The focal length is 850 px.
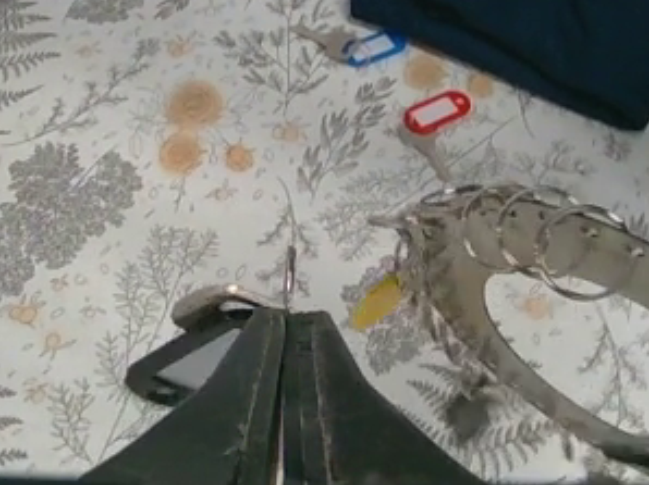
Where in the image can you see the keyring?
(632, 268)

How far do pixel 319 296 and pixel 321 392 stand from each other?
0.403 meters

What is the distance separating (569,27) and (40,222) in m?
0.372

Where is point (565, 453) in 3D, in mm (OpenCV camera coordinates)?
(129, 113, 460)

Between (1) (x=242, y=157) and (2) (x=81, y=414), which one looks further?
(1) (x=242, y=157)

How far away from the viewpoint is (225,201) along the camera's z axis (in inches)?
21.16

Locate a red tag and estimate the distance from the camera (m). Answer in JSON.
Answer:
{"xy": [436, 107], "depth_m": 0.569}

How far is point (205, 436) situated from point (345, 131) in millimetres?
484

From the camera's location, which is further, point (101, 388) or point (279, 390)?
point (101, 388)

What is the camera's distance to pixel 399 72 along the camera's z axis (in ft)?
1.923

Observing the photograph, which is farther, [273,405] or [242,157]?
[242,157]

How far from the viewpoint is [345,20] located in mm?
610

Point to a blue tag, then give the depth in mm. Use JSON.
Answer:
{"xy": [366, 48], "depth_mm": 594}

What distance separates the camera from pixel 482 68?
1.914 ft

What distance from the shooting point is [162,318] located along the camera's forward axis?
49.9 centimetres

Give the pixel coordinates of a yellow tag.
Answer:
(377, 299)

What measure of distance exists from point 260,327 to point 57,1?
561 millimetres

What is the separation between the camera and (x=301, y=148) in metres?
0.556

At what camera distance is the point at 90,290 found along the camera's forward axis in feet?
1.666

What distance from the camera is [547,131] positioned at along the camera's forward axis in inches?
22.13

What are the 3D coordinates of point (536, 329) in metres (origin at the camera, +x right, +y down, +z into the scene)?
(0.123, 0.050, 0.495)
